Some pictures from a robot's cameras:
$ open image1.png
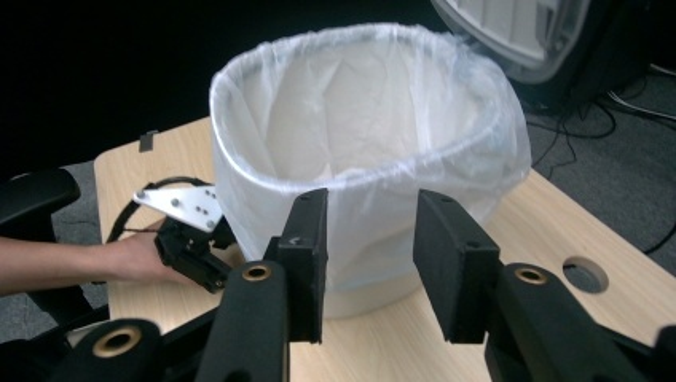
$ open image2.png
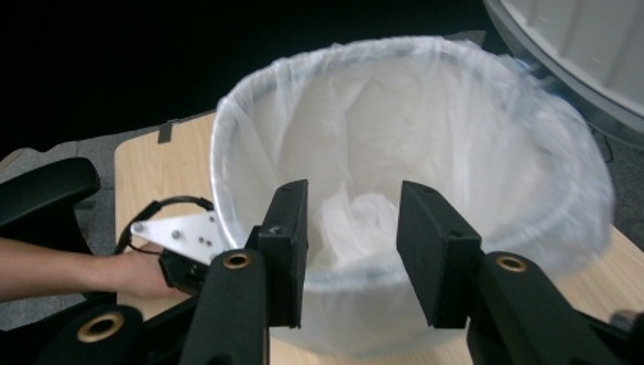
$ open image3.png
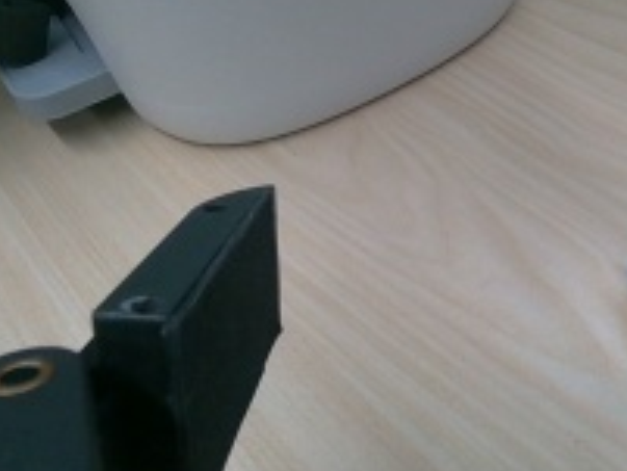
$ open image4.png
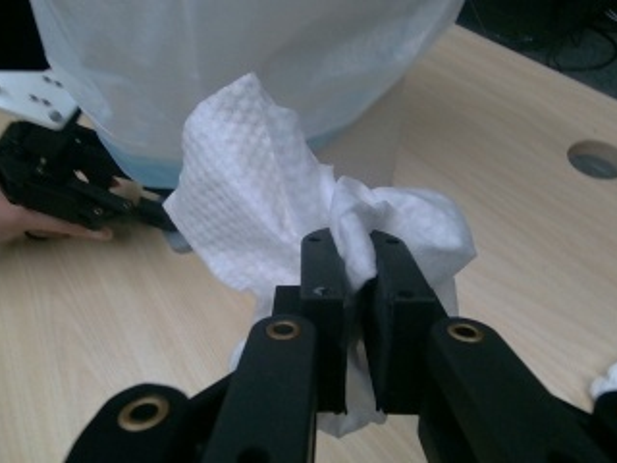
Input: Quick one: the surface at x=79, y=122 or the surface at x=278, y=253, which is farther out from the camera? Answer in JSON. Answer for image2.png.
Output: {"answer": "surface at x=79, y=122"}
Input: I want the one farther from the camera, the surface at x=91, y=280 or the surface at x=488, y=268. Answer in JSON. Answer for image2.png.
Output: {"answer": "surface at x=91, y=280"}
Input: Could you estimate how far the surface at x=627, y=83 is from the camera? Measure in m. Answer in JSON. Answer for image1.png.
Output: {"answer_m": 1.769}
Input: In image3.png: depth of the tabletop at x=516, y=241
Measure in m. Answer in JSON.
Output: {"answer_m": 0.207}
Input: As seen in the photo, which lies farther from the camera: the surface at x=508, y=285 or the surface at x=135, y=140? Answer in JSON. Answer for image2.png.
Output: {"answer": "surface at x=135, y=140"}
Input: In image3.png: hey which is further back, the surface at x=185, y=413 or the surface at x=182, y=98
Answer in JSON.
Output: {"answer": "surface at x=182, y=98"}
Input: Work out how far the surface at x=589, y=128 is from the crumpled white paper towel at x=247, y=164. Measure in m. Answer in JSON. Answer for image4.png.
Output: {"answer_m": 0.400}
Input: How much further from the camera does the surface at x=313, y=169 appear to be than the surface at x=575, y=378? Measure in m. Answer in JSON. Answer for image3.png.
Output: {"answer_m": 0.063}
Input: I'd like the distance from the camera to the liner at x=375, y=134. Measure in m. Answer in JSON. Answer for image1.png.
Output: {"answer_m": 0.413}
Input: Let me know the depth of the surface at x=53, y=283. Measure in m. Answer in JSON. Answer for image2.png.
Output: {"answer_m": 0.335}
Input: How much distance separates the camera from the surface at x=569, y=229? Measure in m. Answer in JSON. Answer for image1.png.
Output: {"answer_m": 0.457}
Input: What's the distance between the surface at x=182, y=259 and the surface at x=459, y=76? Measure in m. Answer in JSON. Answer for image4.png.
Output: {"answer_m": 0.354}
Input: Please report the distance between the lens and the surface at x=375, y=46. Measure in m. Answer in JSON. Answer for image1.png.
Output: {"answer_m": 0.330}
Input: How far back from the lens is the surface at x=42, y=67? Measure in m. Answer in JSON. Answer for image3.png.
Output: {"answer_m": 0.255}
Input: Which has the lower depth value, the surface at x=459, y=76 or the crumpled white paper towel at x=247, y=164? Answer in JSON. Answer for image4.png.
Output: {"answer": "crumpled white paper towel at x=247, y=164"}
